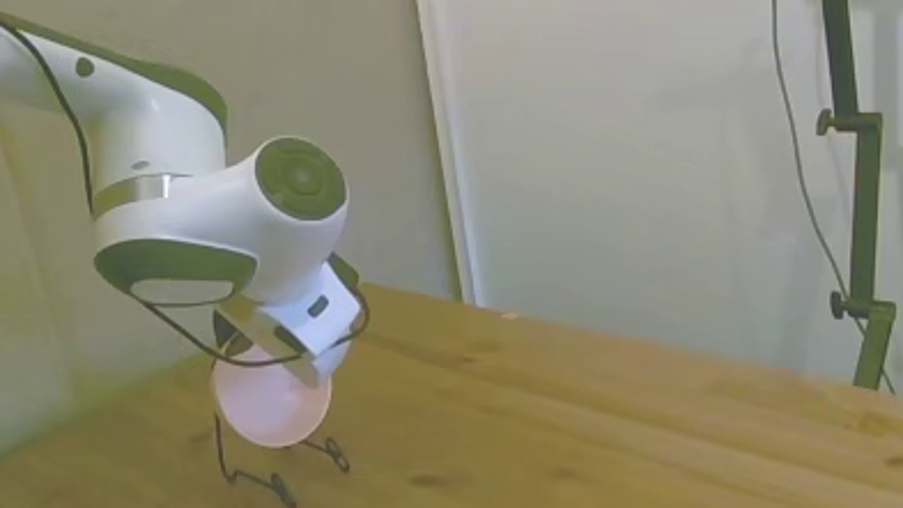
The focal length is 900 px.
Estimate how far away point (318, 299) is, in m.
0.758
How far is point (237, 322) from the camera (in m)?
0.814
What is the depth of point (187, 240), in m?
0.622
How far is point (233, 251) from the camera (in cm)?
64.0
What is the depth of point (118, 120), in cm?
65.4
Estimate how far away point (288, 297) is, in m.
0.727
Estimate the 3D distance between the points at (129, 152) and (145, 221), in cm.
5.8
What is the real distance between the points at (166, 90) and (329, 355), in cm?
26.3
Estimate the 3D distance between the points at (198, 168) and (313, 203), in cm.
9.2
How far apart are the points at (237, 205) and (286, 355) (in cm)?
22.4
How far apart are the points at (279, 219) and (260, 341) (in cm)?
22.9
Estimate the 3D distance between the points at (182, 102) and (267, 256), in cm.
13.3
